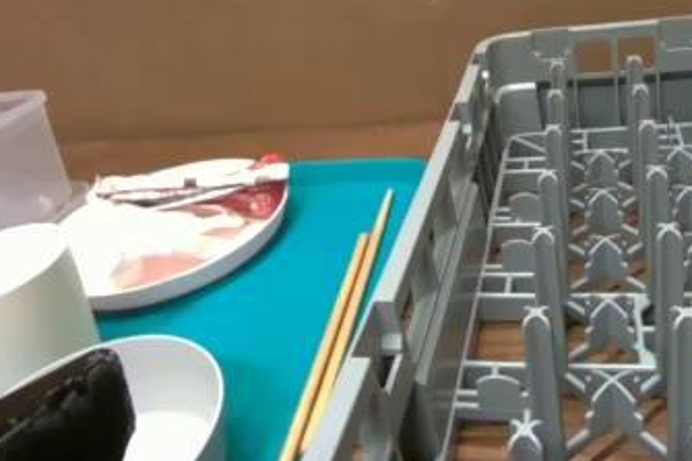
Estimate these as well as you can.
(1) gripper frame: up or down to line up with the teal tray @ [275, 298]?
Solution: Down.
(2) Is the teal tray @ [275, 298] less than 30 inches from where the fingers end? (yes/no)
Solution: Yes.
